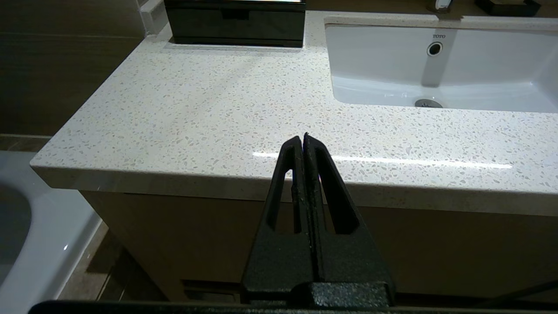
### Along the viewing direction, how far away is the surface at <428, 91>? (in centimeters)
About 54.5 centimeters.

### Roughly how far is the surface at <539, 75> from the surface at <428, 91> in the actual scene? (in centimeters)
About 19.8 centimeters.

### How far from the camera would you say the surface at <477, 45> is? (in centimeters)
About 50.8 centimeters.

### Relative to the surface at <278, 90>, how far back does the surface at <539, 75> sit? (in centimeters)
About 18.3 centimeters.

